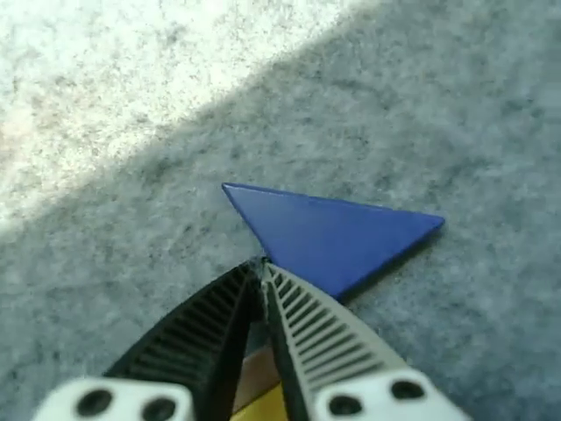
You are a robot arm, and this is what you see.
How far from the camera would you say the surface at (299, 126) is?
12.8 cm
Distance, the surface at (375, 339) to the surface at (405, 173)?
5.6 cm
Camera-to-surface at (405, 173) range?
12.4 cm
